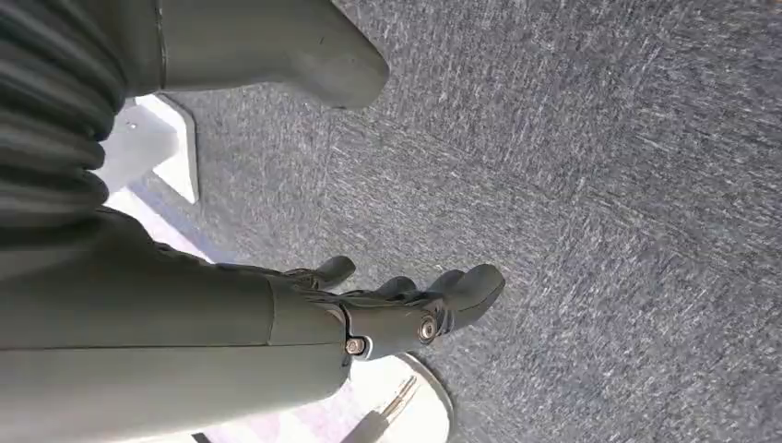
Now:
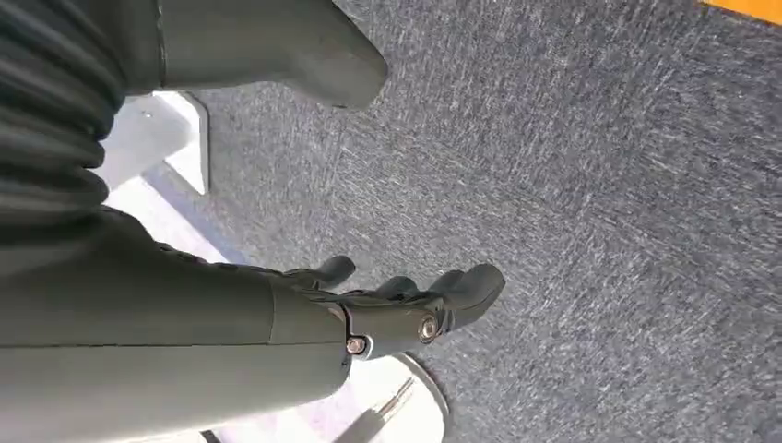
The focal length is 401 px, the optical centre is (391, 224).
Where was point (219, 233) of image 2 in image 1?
[211, 241]
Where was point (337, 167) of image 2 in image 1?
[328, 167]
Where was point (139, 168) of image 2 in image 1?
[127, 180]
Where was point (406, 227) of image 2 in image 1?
[400, 223]
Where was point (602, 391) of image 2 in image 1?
[606, 376]
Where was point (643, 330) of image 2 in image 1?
[643, 312]
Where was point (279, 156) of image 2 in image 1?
[269, 159]
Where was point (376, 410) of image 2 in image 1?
[379, 411]
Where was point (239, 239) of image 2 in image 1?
[232, 246]
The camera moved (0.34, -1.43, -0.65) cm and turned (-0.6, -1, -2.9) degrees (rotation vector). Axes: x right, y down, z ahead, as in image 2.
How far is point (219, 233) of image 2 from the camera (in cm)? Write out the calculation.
In image 1: (211, 241)
Lens distortion: small
With the camera's turn undone = (211, 241) rotated by (0.6, 1, 2.9) degrees = (219, 228)
Disparity in y = 228 - 233 = -5 px, too small to triangulate
Estimated depth ~ 122.2 cm
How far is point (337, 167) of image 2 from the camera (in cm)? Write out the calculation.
In image 1: (328, 167)
Lens distortion: small
With the camera's turn undone = (328, 167) rotated by (0.6, 1, 2.9) degrees = (338, 160)
Disparity in y = 160 - 167 = -7 px, too small to triangulate
Estimated depth ~ 83.7 cm
